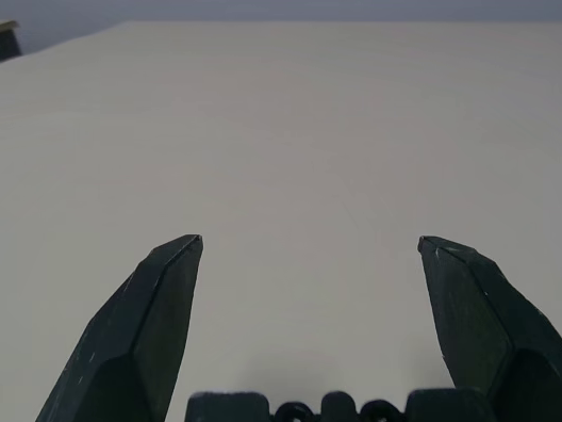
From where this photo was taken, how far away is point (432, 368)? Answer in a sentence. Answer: Its depth is about 20.2 centimetres.
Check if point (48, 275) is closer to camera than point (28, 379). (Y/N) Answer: N
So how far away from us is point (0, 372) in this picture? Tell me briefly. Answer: 20.4 centimetres, roughly.
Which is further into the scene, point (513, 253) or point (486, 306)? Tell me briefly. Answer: Point (513, 253), I'd say.
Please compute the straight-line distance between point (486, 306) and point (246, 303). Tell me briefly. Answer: Somewhere around 17.3 centimetres.
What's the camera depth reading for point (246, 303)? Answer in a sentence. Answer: I'd say 24.5 centimetres.
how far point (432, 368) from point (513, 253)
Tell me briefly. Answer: About 10.7 centimetres.
